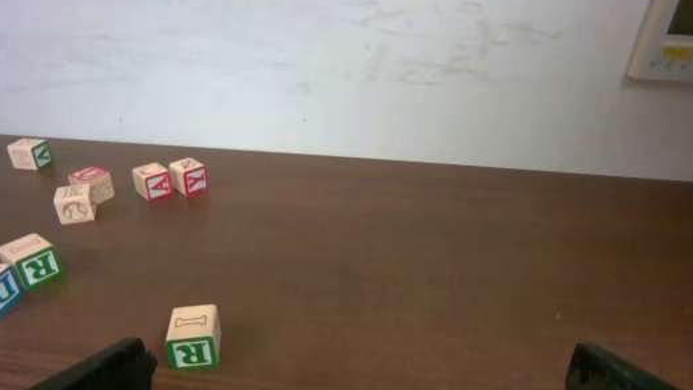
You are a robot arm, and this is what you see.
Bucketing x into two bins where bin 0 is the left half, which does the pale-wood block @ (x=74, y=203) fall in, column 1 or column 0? Column 0
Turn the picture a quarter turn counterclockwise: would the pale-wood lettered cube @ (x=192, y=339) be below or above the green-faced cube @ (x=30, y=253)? Above
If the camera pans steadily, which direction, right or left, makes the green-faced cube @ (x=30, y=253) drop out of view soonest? Right
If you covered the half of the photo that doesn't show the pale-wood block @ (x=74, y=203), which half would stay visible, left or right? Left
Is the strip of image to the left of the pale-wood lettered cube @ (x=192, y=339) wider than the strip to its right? No
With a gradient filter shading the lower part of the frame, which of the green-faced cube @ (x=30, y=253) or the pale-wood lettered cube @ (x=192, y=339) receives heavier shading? The pale-wood lettered cube
